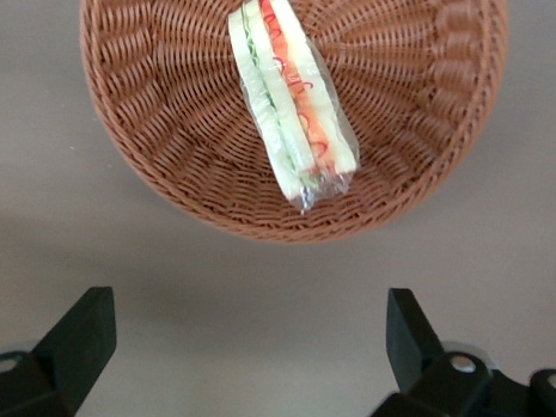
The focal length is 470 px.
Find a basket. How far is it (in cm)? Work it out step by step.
Position in the image: (141, 10)
Opposite edges: (81, 47), (505, 47)
Size in the image = 505 - 81 = 424 px
Real size ~ 29.4 cm
Distance = focal length * real size / size in the image = 470 * 29.4 / 424 = 32.6 cm
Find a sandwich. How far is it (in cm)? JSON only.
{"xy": [292, 98], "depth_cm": 29.6}
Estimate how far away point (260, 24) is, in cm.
32.7
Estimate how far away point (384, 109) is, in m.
0.378
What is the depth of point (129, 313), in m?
0.466
